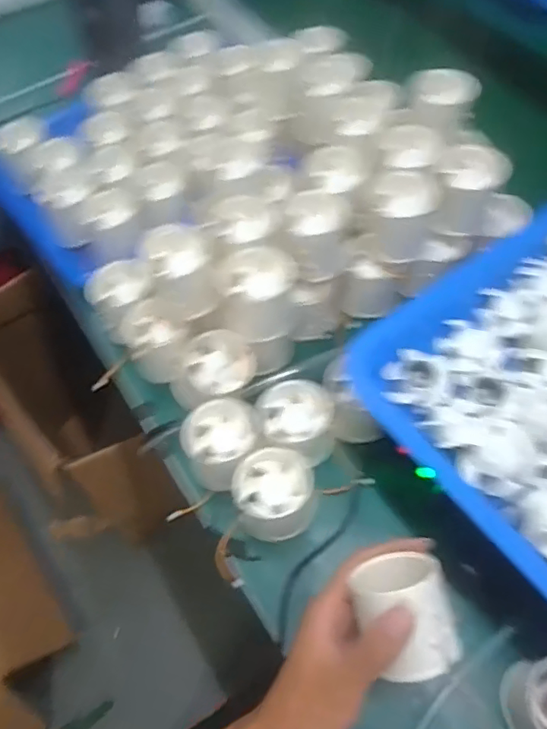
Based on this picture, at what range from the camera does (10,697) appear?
982 millimetres

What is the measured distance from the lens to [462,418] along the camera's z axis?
14.57 inches

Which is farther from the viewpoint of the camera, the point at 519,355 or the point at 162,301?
the point at 162,301

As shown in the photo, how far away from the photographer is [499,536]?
1.097ft

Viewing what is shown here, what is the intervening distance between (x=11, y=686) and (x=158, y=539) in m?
0.345

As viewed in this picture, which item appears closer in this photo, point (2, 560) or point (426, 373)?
point (426, 373)

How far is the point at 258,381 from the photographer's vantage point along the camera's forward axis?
45.0cm

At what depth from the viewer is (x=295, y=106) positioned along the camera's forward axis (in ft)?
1.919

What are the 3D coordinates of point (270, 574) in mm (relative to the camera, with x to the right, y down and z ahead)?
(-2, 154, 419)

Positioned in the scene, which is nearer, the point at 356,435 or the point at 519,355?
the point at 519,355

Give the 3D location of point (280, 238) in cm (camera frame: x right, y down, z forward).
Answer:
(0.6, -9.5, 44.3)

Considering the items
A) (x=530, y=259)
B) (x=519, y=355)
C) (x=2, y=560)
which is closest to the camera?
(x=519, y=355)

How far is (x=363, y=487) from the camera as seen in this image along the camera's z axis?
444 mm

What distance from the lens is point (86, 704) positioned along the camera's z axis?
3.314 feet

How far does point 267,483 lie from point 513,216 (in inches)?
12.41

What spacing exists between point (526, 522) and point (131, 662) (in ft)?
3.094

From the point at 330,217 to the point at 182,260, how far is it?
0.397ft

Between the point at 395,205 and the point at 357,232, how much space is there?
0.161ft

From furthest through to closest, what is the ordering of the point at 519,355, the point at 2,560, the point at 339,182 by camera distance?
the point at 2,560 > the point at 339,182 > the point at 519,355

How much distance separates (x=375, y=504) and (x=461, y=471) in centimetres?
9.9

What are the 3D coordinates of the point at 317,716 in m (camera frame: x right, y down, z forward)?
(0.025, 0.196, 0.317)

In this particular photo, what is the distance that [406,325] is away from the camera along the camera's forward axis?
16.65 inches

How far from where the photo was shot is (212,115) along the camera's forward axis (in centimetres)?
64.1
